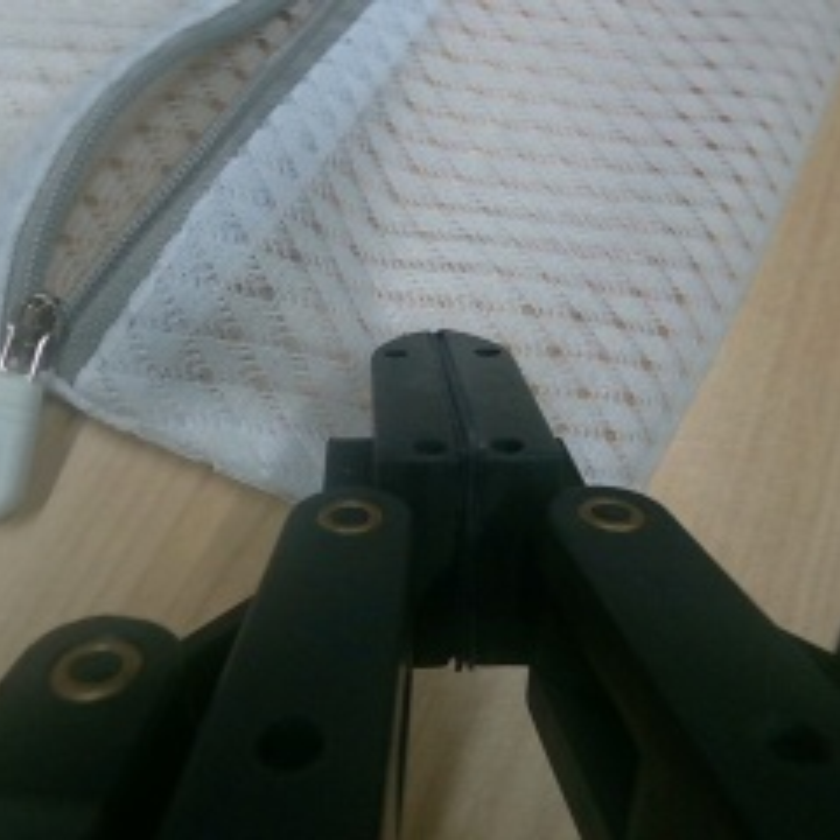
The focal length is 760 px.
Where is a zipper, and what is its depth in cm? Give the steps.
Location: (61, 306)
Edge pixels: (46, 174), (158, 251)
Size in the image = √((158 - 46)² + (251 - 174)²) = 136 px
True size ≈ 2.1 cm
Distance = focal length × true size / size in the image = 760 × 2.1 / 136 = 11.7 cm
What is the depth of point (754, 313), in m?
0.128
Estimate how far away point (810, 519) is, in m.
0.119
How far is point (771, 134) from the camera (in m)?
0.137
